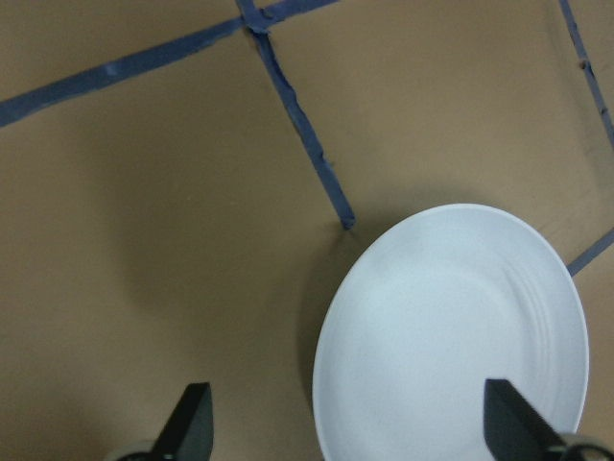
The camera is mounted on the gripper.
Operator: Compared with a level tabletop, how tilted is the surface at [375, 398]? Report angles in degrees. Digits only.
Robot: 4
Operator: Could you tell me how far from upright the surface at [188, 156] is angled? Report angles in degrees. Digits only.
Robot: 90
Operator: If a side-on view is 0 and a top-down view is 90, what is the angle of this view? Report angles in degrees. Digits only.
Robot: 71
